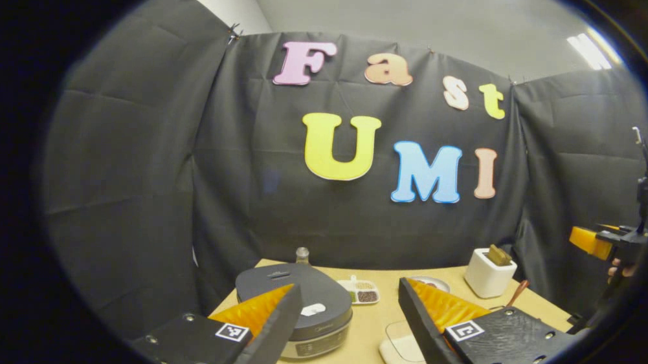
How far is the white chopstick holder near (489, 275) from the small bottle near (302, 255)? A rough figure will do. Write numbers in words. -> seven hundred twelve millimetres
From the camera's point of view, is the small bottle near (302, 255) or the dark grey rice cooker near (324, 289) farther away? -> the small bottle
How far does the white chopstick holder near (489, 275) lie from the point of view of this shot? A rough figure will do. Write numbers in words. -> five hundred four millimetres
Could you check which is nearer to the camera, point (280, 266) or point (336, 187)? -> point (280, 266)
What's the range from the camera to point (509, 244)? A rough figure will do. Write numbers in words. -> eight hundred seventy-four millimetres
